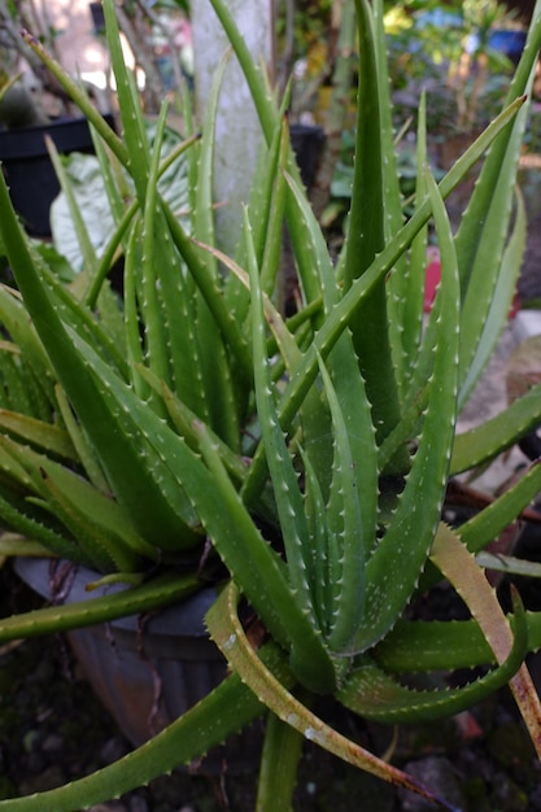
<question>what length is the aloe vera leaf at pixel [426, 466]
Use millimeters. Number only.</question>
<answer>319</answer>
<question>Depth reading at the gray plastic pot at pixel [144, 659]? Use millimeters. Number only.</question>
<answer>847</answer>
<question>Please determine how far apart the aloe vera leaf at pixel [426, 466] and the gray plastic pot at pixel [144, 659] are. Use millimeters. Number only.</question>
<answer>335</answer>
